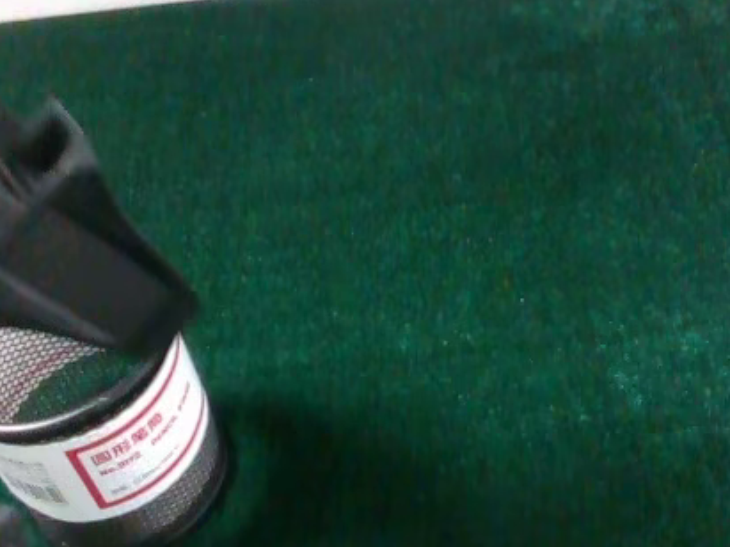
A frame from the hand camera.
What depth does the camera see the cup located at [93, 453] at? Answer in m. Its depth is about 0.354 m.
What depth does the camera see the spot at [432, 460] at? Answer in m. Its depth is about 0.428 m.
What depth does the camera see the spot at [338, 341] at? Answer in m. Its depth is about 0.472 m.
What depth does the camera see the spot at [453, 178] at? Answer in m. Its depth is about 0.544 m.
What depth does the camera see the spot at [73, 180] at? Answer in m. Its depth is about 0.276 m.
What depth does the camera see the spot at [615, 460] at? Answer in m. Its depth is about 0.420 m.
